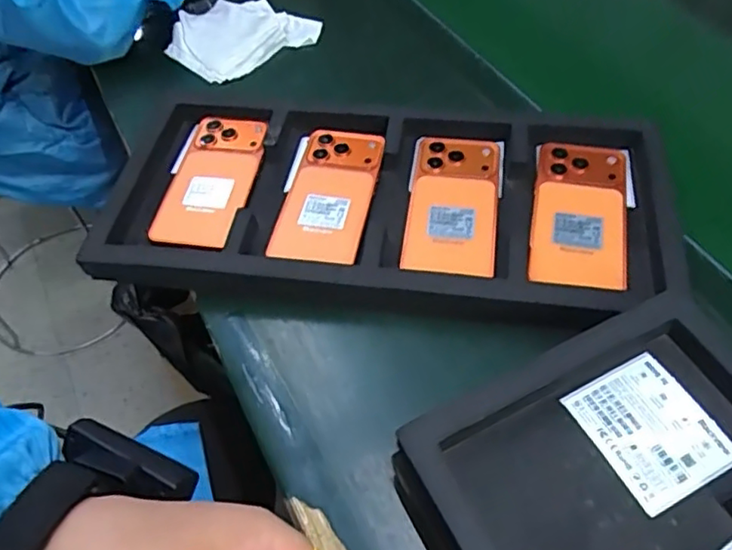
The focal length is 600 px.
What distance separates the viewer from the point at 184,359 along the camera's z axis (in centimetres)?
75.2

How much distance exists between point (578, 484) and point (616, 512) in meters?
0.024

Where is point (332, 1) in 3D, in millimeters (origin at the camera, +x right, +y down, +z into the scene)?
(-43, -345, 755)

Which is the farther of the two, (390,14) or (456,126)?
(390,14)

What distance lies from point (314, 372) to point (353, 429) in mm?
57

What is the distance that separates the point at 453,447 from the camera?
37.3cm

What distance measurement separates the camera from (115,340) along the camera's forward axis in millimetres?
1350

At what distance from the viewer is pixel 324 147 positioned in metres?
0.574

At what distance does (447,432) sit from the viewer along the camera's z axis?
0.358 m

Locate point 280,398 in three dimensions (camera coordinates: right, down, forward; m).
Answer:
(-0.064, 0.092, 0.445)

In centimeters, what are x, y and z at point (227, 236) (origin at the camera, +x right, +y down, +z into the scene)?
(-11.8, -3.3, 51.0)

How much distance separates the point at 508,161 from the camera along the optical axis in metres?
0.550

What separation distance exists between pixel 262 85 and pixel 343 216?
0.839 ft

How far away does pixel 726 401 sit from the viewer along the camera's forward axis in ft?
1.254

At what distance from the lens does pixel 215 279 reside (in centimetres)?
48.9

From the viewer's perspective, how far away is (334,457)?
0.418 meters

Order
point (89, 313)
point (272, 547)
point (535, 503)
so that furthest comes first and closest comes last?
point (89, 313) → point (535, 503) → point (272, 547)

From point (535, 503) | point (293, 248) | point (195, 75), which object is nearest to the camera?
point (535, 503)

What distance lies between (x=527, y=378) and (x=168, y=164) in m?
0.398

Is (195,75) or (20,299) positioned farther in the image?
(20,299)

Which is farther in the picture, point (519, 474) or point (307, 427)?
point (307, 427)

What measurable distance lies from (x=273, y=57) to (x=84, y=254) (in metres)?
0.339

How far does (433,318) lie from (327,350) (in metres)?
0.089
